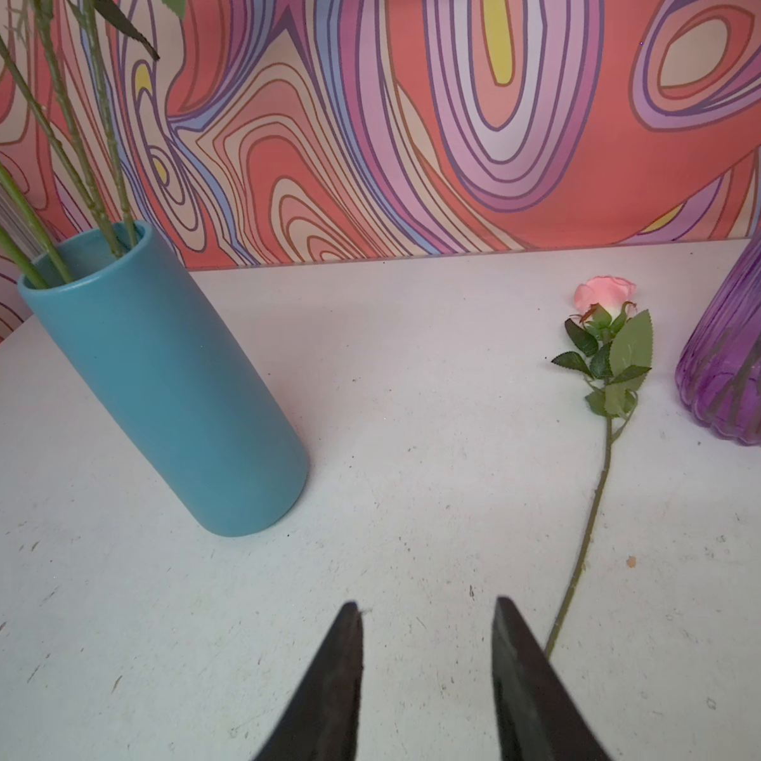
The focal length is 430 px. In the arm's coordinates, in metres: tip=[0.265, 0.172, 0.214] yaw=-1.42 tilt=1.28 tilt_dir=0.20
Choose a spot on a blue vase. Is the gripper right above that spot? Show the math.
Blue vase: at (137, 328)
Spot straight below the gripper: (475, 759)
Gap right in the picture ~ -0.149 m
Gap up in the picture ~ 0.146 m
Picture right, in the arm's axes = (cos(yaw), sin(yaw)) = (cos(-1.42), sin(-1.42)) = (0.150, -0.989)
Picture up, in the arm's axes = (-sin(yaw), cos(yaw)) = (0.989, 0.150)
Move = gap right * picture right + gap up * picture up = -0.149 * (0.150, -0.989) + 0.146 * (0.989, 0.150) = (0.122, 0.169) m
Goal = tip + move = (0.265, 0.172) + (0.122, 0.169) = (0.387, 0.341) m
Distance to move = sqrt(0.122**2 + 0.169**2) = 0.208 m
Lined up (within 0.02 m)? 0.208 >= 0.02, so no
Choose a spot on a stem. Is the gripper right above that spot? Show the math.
Stem: at (581, 559)
Spot straight below the gripper: (475, 759)
Gap right in the picture ~ 0.082 m
Gap up in the picture ~ 0.096 m
Picture right, in the arm's axes = (cos(yaw), sin(yaw)) = (cos(-1.42), sin(-1.42)) = (0.150, -0.989)
Picture up, in the arm's axes = (-sin(yaw), cos(yaw)) = (0.989, 0.150)
Move = gap right * picture right + gap up * picture up = 0.082 * (0.150, -0.989) + 0.096 * (0.989, 0.150) = (0.107, -0.067) m
Goal = tip + move = (0.265, 0.172) + (0.107, -0.067) = (0.372, 0.105) m
Distance to move = sqrt(0.107**2 + (-0.067)**2) = 0.126 m
Lined up (within 0.02 m)? 0.126 >= 0.02, so no
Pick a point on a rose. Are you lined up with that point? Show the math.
Rose: at (606, 292)
Spot straight below the gripper: (475, 759)
Gap right in the picture ~ 0.164 m
Gap up in the picture ~ 0.319 m
Picture right, in the arm's axes = (cos(yaw), sin(yaw)) = (cos(-1.42), sin(-1.42)) = (0.150, -0.989)
Picture up, in the arm's axes = (-sin(yaw), cos(yaw)) = (0.989, 0.150)
Move = gap right * picture right + gap up * picture up = 0.164 * (0.150, -0.989) + 0.319 * (0.989, 0.150) = (0.340, -0.114) m
Goal = tip + move = (0.265, 0.172) + (0.340, -0.114) = (0.605, 0.058) m
Distance to move = sqrt(0.340**2 + (-0.114)**2) = 0.359 m
Lined up (within 0.02 m)? 0.359 >= 0.02, so no
